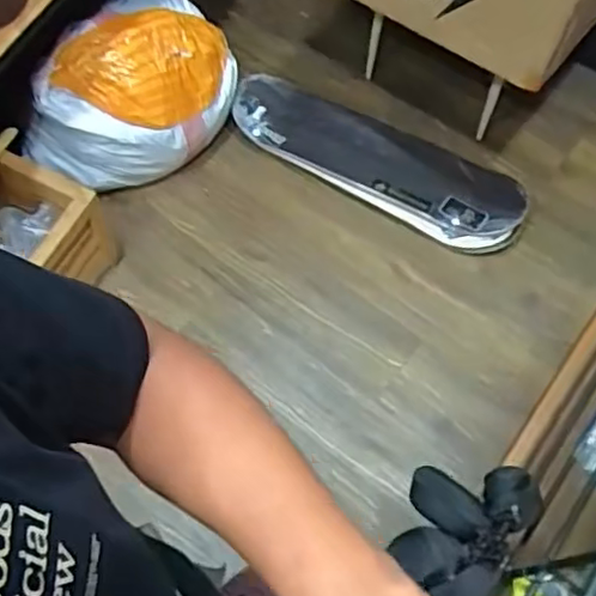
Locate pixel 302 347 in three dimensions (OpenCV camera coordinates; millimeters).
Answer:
(9, 113, 1636)

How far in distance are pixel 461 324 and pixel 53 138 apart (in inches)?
41.86

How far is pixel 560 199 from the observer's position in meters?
1.764

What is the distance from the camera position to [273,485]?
0.413 meters

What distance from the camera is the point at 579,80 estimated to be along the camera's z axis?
1.877 metres

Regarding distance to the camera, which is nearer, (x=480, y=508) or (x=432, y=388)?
(x=480, y=508)

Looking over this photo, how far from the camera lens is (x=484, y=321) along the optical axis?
1.619 meters

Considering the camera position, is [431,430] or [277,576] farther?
[431,430]

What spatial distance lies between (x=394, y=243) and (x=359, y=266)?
0.338 feet

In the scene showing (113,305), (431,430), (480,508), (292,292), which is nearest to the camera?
(113,305)

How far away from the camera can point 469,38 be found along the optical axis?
133.3 cm

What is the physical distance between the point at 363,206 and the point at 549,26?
64.7cm

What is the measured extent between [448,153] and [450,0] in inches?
20.53

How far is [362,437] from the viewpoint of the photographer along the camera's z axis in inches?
60.46

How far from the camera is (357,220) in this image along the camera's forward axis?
1.751m

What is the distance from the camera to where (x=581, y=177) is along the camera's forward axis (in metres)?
1.789

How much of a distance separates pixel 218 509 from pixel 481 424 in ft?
3.887

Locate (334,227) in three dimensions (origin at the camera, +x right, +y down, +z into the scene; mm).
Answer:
(90, -174, 1747)

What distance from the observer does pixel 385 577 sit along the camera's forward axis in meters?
0.362

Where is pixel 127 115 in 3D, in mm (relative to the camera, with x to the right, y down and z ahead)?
(-397, -425, 1610)

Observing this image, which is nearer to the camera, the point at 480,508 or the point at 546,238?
the point at 480,508

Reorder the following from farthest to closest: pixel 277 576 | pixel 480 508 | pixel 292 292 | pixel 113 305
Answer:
pixel 292 292 > pixel 480 508 > pixel 113 305 > pixel 277 576

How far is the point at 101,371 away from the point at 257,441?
0.341 ft
